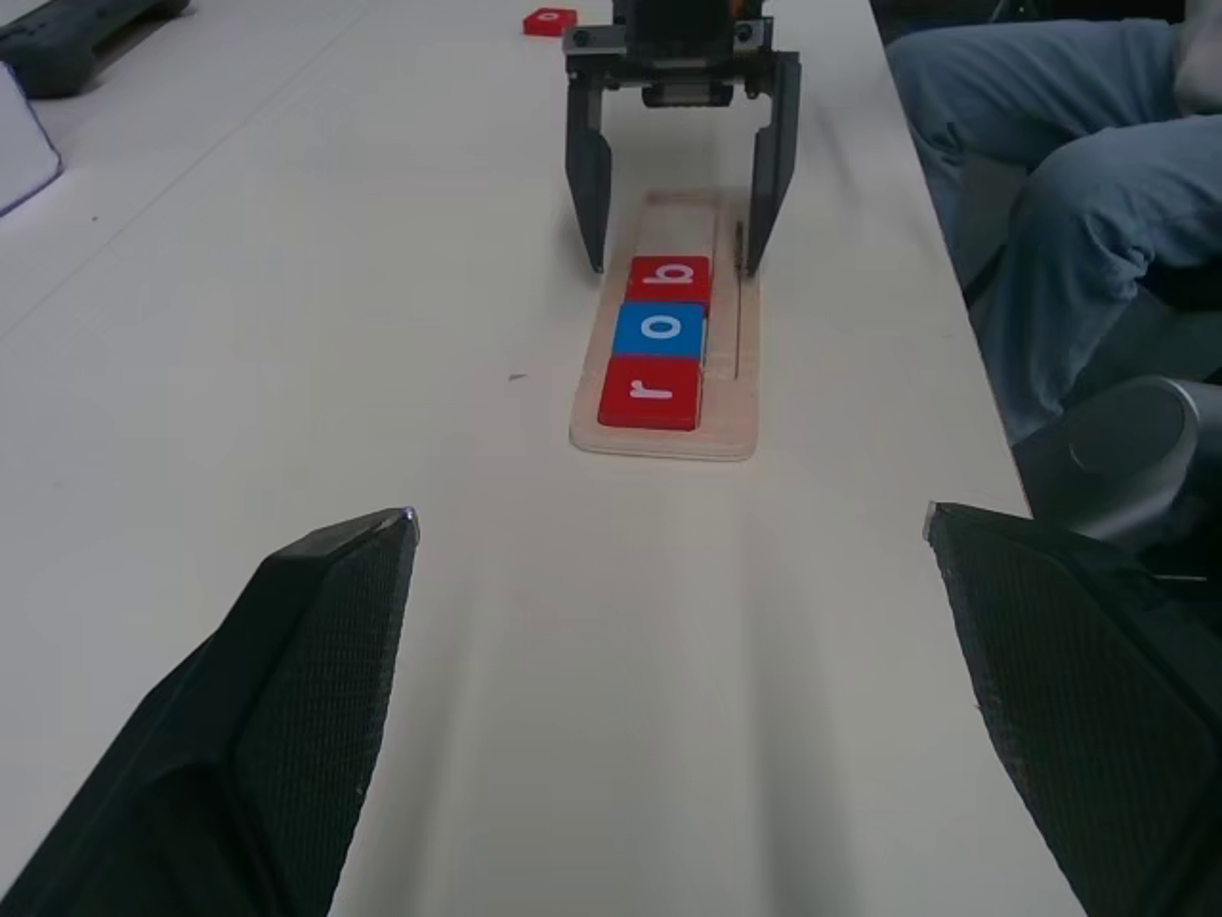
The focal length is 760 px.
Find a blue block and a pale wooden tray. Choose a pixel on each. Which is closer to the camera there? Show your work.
Blue block: at (652, 329), depth ≈ 26.6 cm
Pale wooden tray: at (728, 430), depth ≈ 23.8 cm
Compare the depths: 23.8 < 26.6
Answer: pale wooden tray
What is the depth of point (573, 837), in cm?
16.5
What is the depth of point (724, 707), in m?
0.18
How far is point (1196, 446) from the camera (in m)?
0.33
